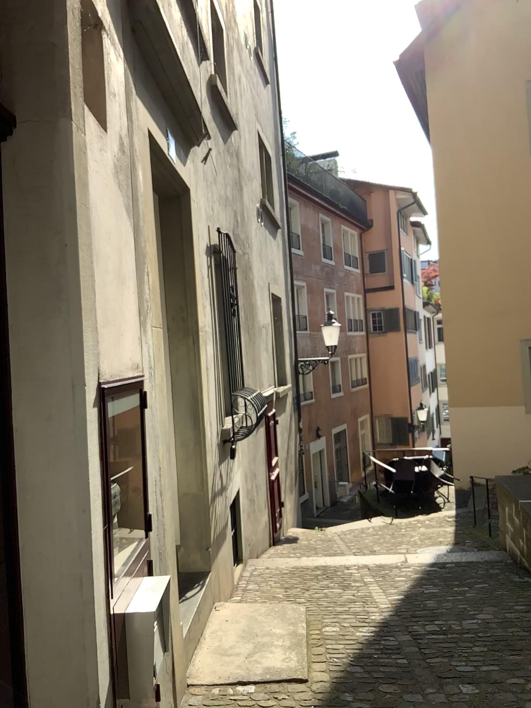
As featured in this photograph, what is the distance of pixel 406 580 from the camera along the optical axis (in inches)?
190

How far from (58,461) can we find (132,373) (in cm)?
67

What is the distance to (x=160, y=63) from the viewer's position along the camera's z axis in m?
3.22

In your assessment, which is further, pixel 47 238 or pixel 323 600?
pixel 323 600

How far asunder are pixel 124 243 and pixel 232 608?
2820 mm

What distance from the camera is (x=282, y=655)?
335cm

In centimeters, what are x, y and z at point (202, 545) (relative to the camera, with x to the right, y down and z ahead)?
(-46, 138, 425)

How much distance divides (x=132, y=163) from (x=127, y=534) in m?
1.59

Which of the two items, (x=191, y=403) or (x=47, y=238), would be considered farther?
(x=191, y=403)

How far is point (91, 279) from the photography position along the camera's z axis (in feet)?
6.15

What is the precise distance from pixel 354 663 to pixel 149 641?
5.29 ft

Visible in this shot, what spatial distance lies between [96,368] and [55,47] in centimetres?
98

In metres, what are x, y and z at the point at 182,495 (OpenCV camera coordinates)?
(-0.59, 1.01, 4.17)

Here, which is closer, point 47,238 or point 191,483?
point 47,238

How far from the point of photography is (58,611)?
177cm

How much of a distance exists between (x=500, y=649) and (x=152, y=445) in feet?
7.86

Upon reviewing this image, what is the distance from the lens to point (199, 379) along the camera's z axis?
14.2 ft

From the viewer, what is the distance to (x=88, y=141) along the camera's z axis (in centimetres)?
205

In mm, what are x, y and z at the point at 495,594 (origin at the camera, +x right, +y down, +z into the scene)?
(1697, 1802, 4402)

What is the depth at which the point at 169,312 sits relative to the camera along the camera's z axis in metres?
4.34

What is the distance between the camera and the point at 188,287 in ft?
14.6
